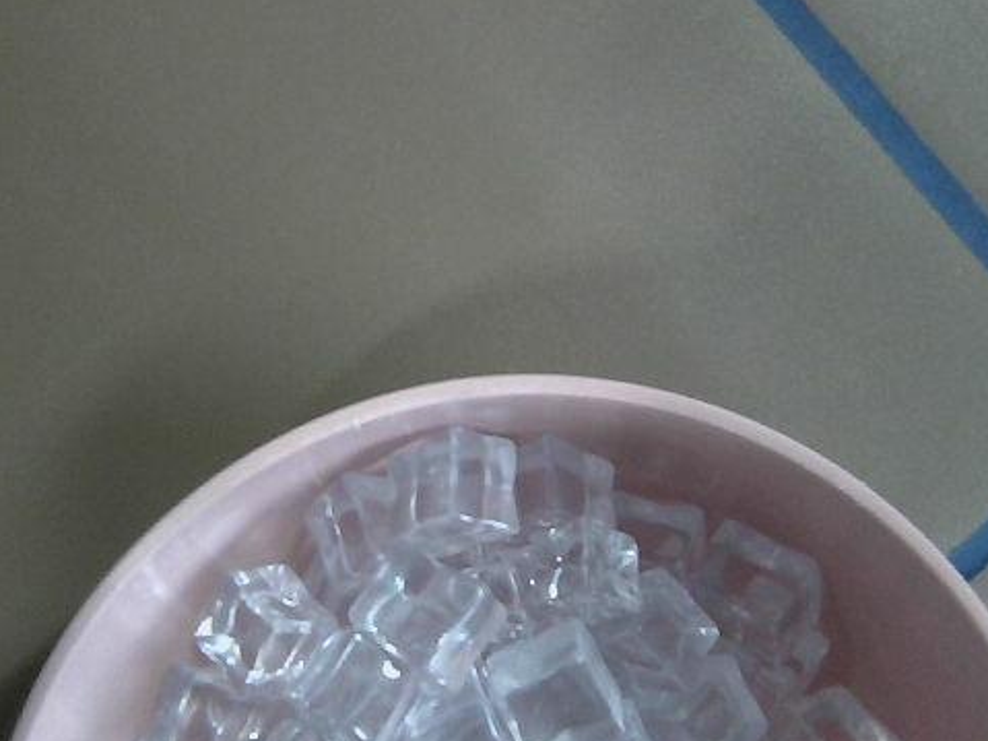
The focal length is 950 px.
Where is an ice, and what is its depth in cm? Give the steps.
Location: (262, 630)
Endpoints: (224, 673), (300, 578)
Size in the image = √((300 - 224)² + (673 - 578)²) = 122 px
Actual size ≈ 2.7 cm
Depth = focal length × actual size / size in the image = 950 × 2.7 / 122 = 21.0 cm
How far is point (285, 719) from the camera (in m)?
0.21
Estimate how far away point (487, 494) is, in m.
0.21
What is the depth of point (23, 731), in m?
0.17
